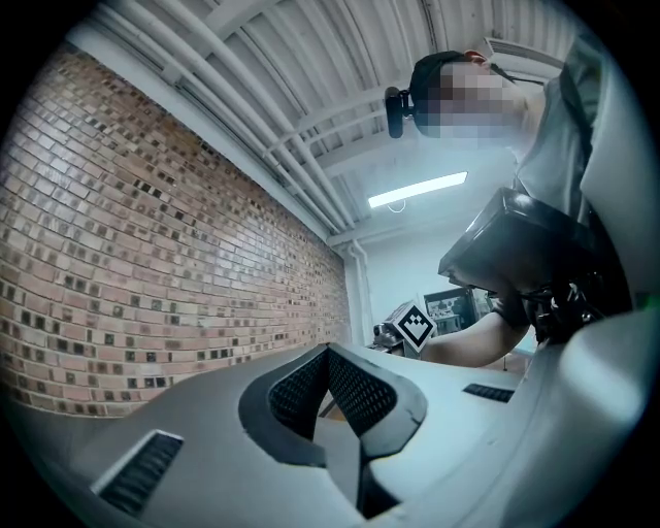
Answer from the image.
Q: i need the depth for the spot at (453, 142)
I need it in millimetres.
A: The depth is 1346 mm.
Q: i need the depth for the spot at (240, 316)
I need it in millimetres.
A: The depth is 951 mm.
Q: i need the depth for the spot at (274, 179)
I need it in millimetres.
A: The depth is 1556 mm.
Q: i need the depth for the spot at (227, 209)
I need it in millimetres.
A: The depth is 997 mm.
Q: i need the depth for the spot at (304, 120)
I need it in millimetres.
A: The depth is 1220 mm.
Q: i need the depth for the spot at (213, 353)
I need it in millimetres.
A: The depth is 711 mm.
